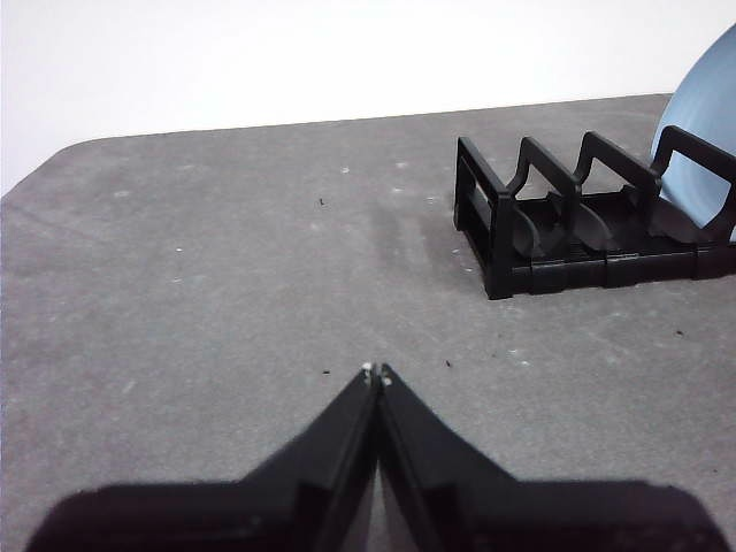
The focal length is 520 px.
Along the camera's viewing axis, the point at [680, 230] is 39.0 cm out.
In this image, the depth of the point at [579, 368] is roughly 30.2 cm.
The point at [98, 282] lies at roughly 40.2 cm from the camera.
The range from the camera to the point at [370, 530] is 22.5 cm.
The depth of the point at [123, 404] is 29.3 cm.
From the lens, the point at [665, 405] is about 27.6 cm away.
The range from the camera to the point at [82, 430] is 27.8 cm.
